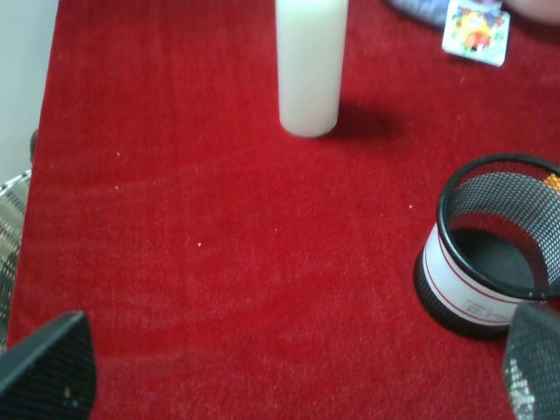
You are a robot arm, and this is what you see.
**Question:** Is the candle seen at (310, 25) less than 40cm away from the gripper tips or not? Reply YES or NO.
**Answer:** YES

